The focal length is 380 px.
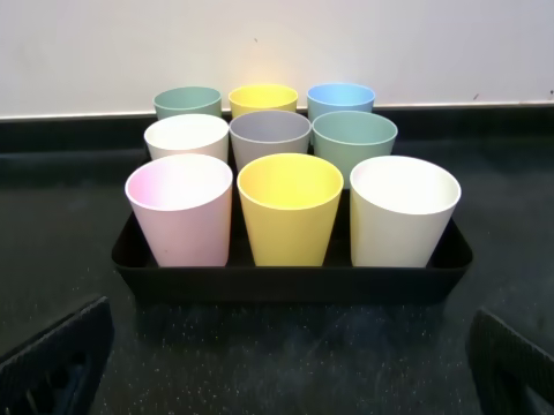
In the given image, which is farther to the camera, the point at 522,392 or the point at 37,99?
the point at 37,99

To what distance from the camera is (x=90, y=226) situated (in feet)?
1.196

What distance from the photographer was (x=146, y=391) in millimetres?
230

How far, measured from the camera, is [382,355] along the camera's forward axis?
0.250 meters

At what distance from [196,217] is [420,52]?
36.8 centimetres

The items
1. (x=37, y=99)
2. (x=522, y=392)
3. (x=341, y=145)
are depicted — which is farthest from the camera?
(x=37, y=99)

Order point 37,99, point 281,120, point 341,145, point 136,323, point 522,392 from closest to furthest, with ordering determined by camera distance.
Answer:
1. point 522,392
2. point 136,323
3. point 341,145
4. point 281,120
5. point 37,99

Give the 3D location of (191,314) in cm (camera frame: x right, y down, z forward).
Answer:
(-6.5, 8.0, 27.9)

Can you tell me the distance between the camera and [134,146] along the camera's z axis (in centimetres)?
49.0

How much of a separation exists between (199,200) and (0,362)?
23.6 cm

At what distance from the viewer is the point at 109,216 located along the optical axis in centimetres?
37.9

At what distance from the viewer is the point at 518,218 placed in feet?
1.225

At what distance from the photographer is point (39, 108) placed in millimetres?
468

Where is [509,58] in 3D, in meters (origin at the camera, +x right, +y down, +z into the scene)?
(0.292, -0.188, 0.472)

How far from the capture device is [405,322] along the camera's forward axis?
10.72 inches

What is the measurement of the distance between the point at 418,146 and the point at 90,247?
0.407 metres

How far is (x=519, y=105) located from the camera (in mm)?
497

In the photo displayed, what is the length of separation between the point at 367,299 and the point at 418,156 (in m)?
0.258

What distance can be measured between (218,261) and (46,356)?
0.218m

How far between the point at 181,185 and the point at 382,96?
311 millimetres

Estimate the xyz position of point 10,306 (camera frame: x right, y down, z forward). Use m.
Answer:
(-0.208, 0.077, 0.285)

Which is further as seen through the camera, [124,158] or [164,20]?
[124,158]
